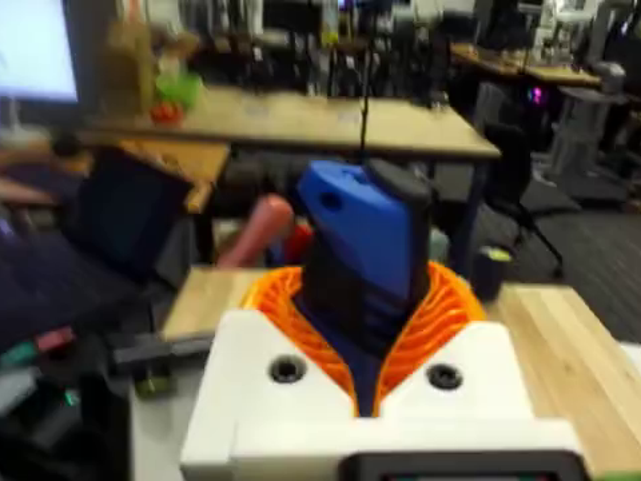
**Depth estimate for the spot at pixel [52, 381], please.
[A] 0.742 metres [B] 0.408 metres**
[B] 0.408 metres

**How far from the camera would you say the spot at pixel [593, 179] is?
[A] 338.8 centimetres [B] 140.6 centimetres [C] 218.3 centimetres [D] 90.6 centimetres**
[A] 338.8 centimetres

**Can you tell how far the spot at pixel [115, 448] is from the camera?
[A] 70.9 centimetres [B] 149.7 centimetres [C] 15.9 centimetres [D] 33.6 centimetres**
[D] 33.6 centimetres

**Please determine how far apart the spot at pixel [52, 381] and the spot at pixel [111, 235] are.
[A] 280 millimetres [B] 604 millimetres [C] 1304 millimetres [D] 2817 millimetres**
[B] 604 millimetres

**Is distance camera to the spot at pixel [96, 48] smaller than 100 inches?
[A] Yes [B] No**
[A] Yes

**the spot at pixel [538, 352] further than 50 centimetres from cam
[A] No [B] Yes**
[B] Yes

